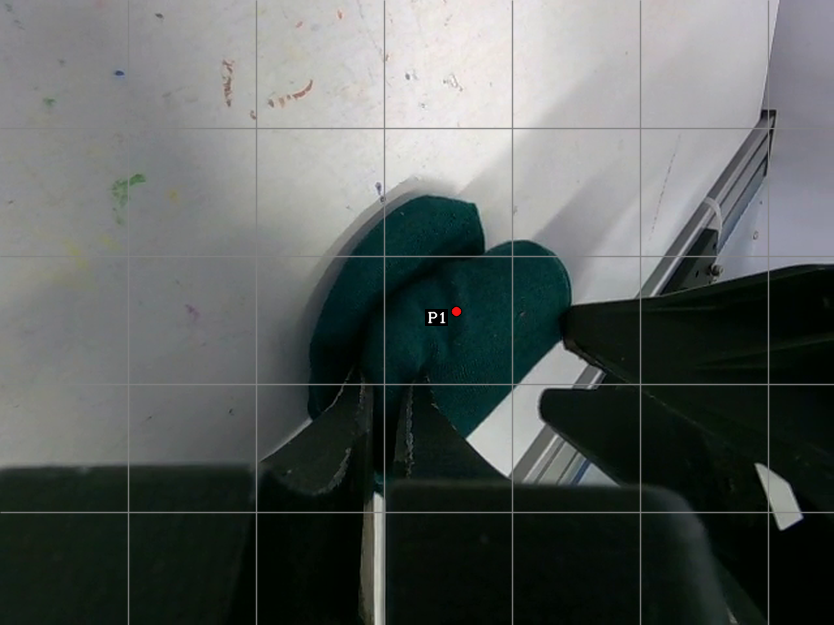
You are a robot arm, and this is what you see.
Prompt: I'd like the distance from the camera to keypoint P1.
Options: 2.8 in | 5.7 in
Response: 5.7 in

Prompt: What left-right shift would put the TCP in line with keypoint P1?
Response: 0.7 in right

